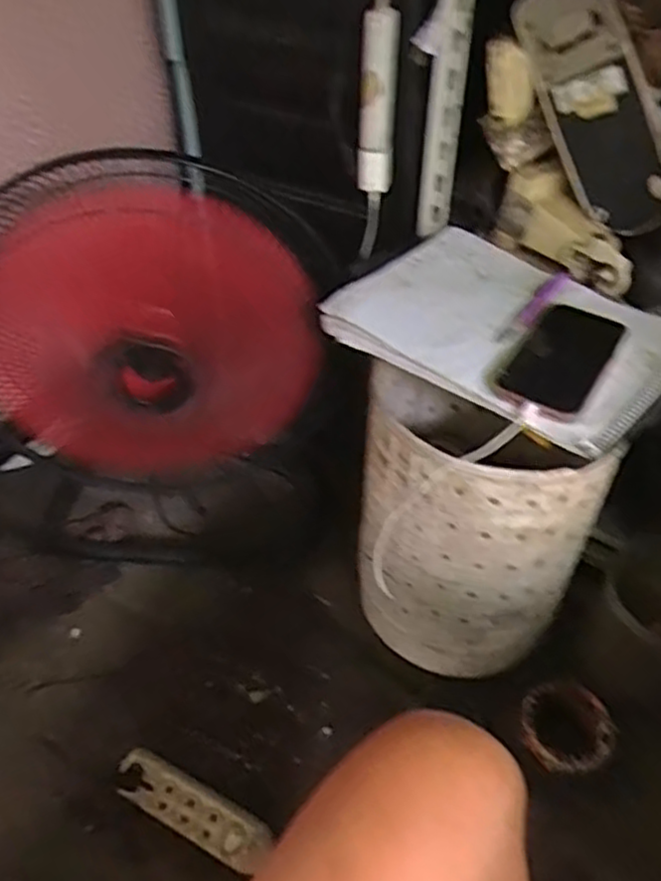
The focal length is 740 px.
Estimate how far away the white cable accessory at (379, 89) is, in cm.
77.8
